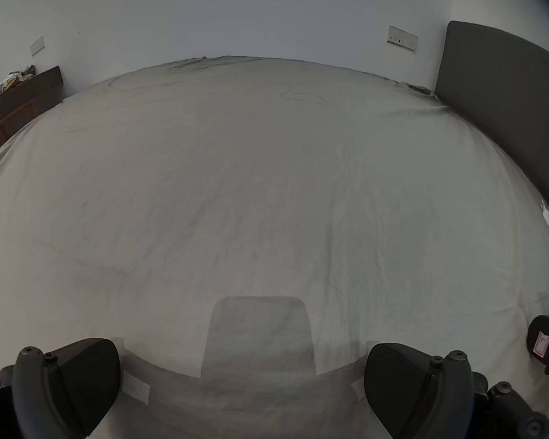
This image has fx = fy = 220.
Of point [209, 194] and point [149, 283], which has the smaller depth? Reply in plain English. Of point [209, 194] and point [149, 283], the one in front from the camera's view is point [149, 283].
Depth reading at point [212, 231]? Reply in plain English. The camera sees point [212, 231] at a depth of 5.0 inches.
In this image, is point [124, 230] over 3 inches away from the camera? True or false? True
What's the range from the camera to point [385, 308]? Reply in plain English. The range from the camera to point [385, 308] is 4.0 inches.
For point [293, 168] and point [85, 263], which is farther from the camera? Reply in plain English. Of the pair point [293, 168] and point [85, 263], the one farther out is point [293, 168].
